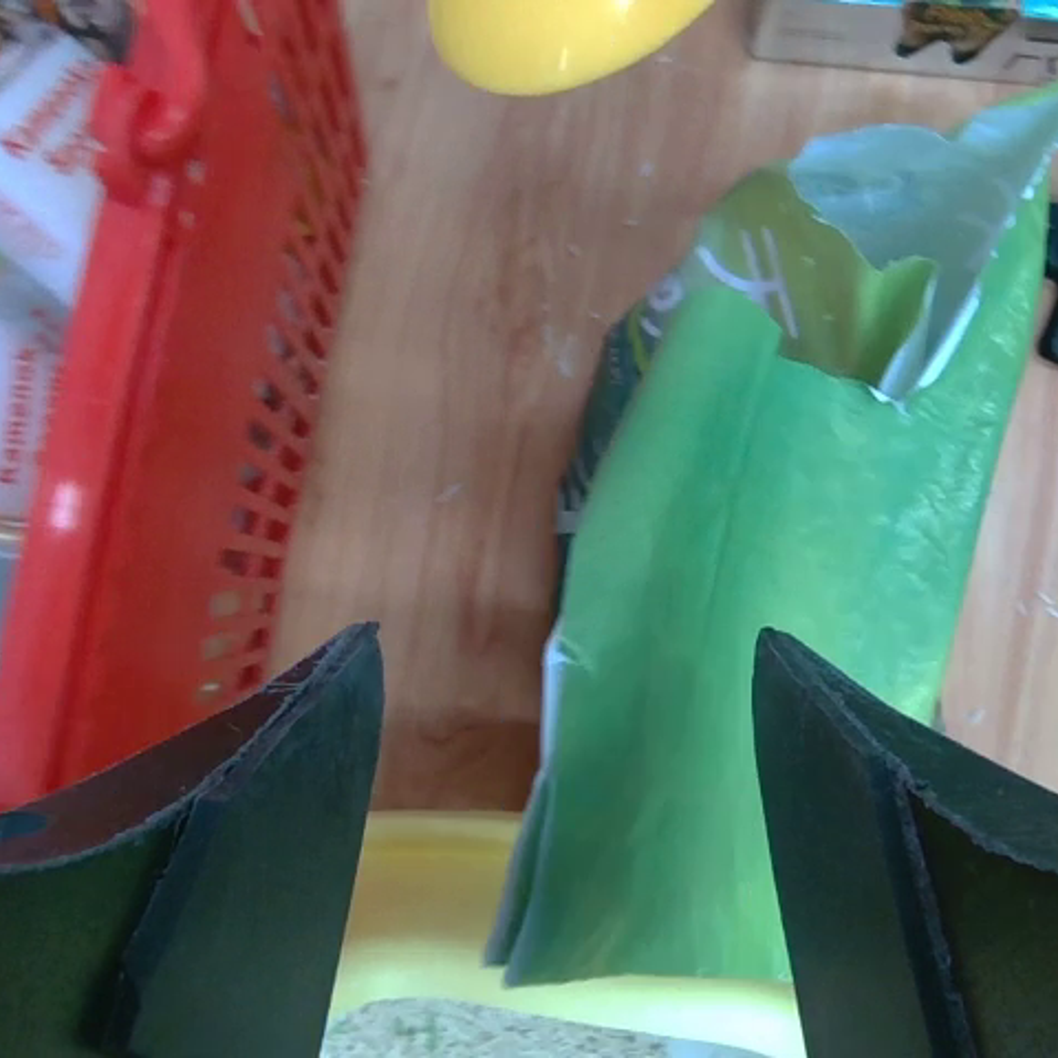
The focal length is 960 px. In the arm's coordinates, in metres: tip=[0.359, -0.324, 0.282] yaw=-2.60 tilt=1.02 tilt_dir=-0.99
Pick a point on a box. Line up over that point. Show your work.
Box: pixel (1008, 45)
Going straight down, the gripper lands at: (565, 649)
Gap right in the image ≈ 0.172 m
Gap up in the image ≈ 0.263 m
Image right, in the arm's axes = (cos(yaw), sin(yaw)) = (cos(-2.60), sin(-2.60)) = (-0.857, -0.516)
Image up, in the arm's axes = (-sin(yaw), cos(yaw)) = (0.516, -0.857)
Move = gap right * image right + gap up * image up = 0.172 * (-0.857, -0.516) + 0.263 * (0.516, -0.857) = (-0.012, -0.314) m
New position = tip + move = (0.359, -0.324) + (-0.012, -0.314) = (0.347, -0.638) m
Distance to move = sqrt((-0.012)^2 + (-0.314)^2) = 0.314 m
Lined up before moving (within 0.02 m)? 0.314 >= 0.02, so no
